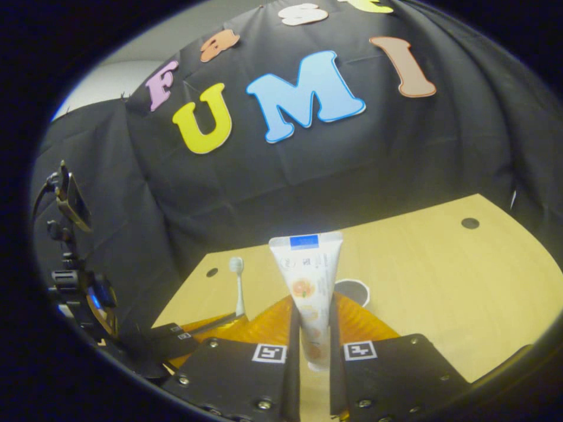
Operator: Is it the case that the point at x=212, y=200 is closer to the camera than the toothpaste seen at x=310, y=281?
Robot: no
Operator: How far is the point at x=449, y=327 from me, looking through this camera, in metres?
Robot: 0.148 metres
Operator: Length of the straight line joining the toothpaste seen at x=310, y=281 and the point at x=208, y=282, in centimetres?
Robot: 56.5 centimetres
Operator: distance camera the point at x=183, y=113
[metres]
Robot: 0.679 metres
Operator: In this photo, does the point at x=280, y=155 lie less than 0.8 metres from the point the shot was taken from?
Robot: yes
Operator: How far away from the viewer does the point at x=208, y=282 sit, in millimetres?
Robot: 561 millimetres
